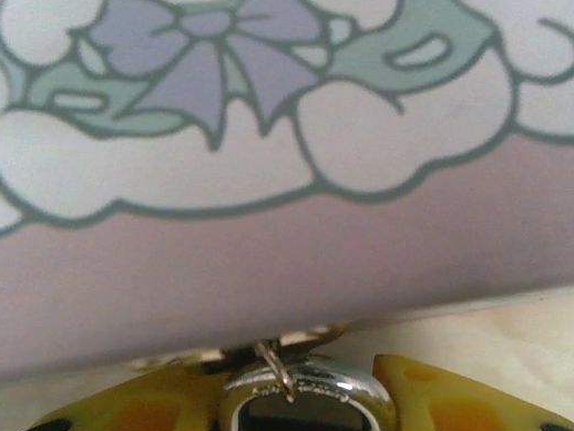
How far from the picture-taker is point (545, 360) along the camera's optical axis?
0.10m

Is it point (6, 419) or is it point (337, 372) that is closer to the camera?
point (337, 372)

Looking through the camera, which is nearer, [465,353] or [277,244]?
[277,244]

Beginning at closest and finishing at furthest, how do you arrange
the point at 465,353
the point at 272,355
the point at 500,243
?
the point at 500,243 → the point at 272,355 → the point at 465,353

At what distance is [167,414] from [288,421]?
0.061 ft

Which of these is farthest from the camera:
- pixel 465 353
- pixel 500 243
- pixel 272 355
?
pixel 465 353

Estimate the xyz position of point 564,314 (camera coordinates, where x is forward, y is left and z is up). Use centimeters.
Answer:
(10.0, -6.6, -2.3)

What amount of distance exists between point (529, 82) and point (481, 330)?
76 mm

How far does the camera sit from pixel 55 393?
100 mm

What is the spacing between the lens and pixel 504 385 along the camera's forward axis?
96mm

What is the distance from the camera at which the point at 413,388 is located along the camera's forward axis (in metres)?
0.07

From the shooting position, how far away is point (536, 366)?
0.10 metres

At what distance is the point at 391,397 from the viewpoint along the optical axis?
7.1 centimetres

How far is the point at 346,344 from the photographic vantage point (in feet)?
0.33

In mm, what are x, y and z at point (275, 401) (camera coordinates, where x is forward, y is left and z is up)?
(64, 2, -28)

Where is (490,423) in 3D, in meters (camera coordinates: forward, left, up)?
(0.062, -0.030, -0.031)

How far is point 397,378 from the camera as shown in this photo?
7.6 centimetres

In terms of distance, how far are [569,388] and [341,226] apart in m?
0.09

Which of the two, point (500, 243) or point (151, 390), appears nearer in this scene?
point (500, 243)

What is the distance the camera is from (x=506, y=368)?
9.7 cm

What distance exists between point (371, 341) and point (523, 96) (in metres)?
0.07
